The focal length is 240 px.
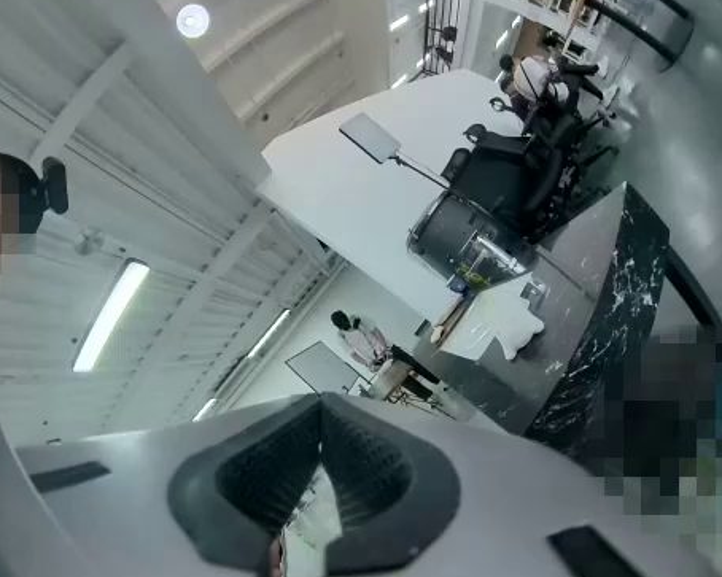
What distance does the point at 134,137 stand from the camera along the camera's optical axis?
927 millimetres

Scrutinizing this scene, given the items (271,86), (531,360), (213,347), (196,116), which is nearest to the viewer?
(531,360)

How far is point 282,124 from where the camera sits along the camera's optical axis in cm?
519.9

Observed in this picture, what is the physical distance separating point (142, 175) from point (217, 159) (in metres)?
0.631

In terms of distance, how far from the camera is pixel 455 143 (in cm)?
249.3

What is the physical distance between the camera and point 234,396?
4467mm

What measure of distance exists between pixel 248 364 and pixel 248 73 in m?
6.273

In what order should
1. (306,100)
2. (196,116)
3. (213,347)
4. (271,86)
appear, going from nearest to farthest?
1. (196,116)
2. (213,347)
3. (271,86)
4. (306,100)

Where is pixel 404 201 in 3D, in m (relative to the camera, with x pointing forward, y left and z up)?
(2.109, -0.409, 0.783)

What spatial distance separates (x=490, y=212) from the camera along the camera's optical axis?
162.2 cm

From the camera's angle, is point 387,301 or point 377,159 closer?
point 377,159

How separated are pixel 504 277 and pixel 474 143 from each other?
5.551ft

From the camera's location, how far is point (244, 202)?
2182 millimetres

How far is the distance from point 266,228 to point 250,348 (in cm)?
259.2

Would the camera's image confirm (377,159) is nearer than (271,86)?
Yes

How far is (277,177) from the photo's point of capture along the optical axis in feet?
6.319

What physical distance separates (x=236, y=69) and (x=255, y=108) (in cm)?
99.8

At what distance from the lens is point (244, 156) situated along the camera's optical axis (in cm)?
160.5

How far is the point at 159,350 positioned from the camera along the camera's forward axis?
219.7 centimetres

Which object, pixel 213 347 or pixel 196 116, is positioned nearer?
pixel 196 116

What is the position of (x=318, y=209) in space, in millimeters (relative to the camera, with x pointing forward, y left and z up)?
(1878, 334, 653)

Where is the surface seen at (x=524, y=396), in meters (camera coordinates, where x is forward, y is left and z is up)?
(0.350, -0.268, -0.174)

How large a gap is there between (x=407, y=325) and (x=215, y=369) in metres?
3.718
